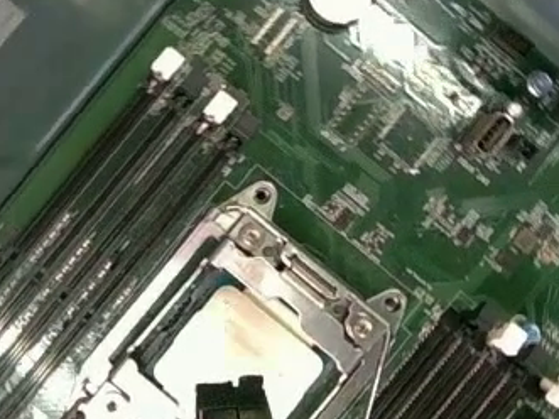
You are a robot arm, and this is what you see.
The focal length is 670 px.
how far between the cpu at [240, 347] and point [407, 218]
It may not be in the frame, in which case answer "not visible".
~6.9cm
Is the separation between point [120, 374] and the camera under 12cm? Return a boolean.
false
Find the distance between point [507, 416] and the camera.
~23.0cm
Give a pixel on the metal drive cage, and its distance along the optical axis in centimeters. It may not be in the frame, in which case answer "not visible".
not visible
